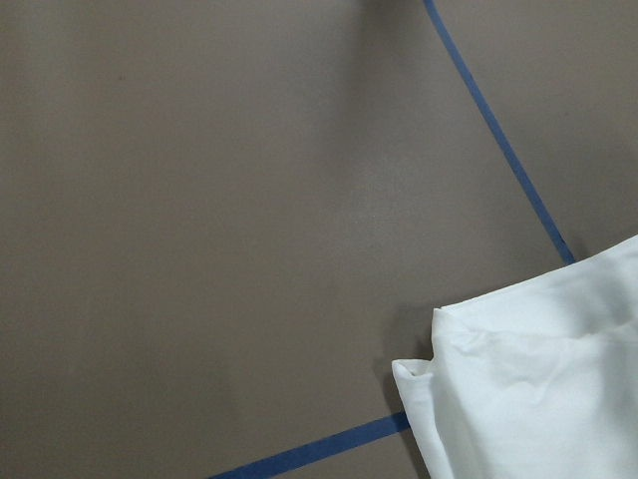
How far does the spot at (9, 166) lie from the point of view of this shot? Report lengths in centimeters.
30.4
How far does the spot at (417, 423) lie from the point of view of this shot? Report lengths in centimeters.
26.9
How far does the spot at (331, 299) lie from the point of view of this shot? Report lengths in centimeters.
29.7
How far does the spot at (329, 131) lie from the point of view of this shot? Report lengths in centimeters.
35.3
